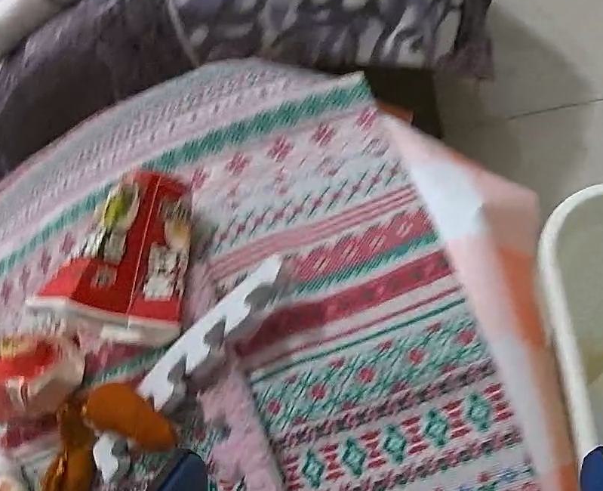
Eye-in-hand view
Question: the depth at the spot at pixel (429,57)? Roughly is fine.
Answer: 39 cm.

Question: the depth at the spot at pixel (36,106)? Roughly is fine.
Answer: 45 cm.

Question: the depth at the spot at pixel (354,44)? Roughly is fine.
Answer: 41 cm.

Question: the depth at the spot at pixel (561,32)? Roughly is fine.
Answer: 65 cm.

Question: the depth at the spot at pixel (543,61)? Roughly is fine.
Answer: 62 cm.

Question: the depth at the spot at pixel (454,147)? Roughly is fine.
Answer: 59 cm.

